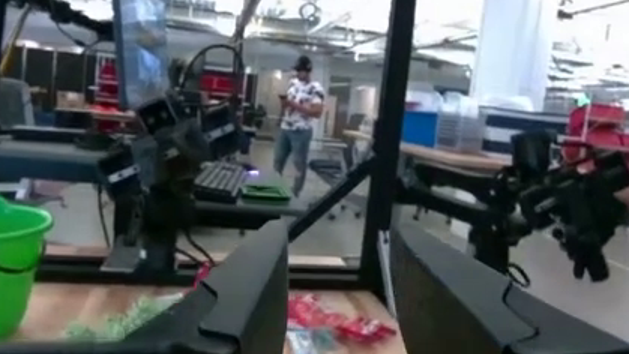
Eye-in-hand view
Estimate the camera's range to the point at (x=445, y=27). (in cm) 482.3 centimetres
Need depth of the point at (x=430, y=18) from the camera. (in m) 4.832 metres
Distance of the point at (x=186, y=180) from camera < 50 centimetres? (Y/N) N
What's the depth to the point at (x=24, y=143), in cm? 114.4 centimetres
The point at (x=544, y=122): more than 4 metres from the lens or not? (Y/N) N
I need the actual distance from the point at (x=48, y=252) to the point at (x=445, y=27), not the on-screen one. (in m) 4.668 metres
